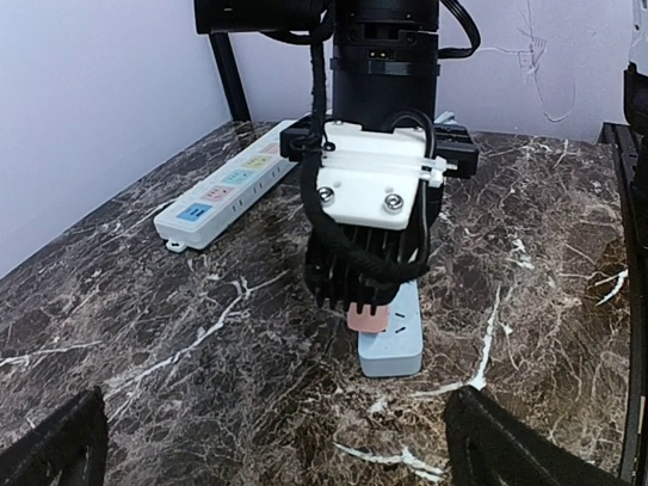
Question: Which side of the white power strip at <232, 185>, left or right in the camera view, faces away from the light-blue power strip at <392, 349>?
Answer: left

Question: Were the two exactly the same model, which would appear bigger in this gripper's view, the light-blue power strip at <392, 349> or the white power strip at <232, 185>?
Answer: the light-blue power strip

Question: For an arm entering from the right edge of the camera's view, which of the white power strip at <232, 185> or the light-blue power strip at <392, 349> is first in line?
Answer: the light-blue power strip

Question: Suppose a cable pulls the white power strip at <232, 185> and the light-blue power strip at <392, 349> toward the lens at the same speed. Does the white power strip at <232, 185> arrive first?
Answer: no

